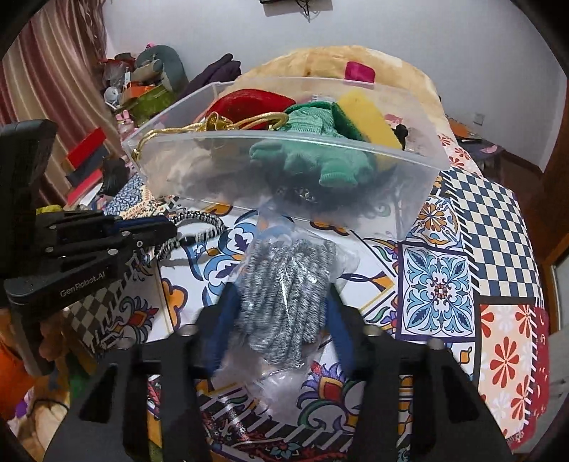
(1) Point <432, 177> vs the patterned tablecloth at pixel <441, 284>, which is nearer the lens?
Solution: point <432, 177>
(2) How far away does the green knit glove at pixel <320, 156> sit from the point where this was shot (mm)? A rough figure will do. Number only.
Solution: 112
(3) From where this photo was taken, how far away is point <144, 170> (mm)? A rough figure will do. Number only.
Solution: 181
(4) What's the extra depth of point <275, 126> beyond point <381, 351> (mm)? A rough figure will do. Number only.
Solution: 84
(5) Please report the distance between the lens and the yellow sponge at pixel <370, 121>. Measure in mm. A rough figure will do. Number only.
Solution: 135
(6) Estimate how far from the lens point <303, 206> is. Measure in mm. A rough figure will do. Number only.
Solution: 154
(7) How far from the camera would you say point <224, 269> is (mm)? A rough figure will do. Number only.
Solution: 151
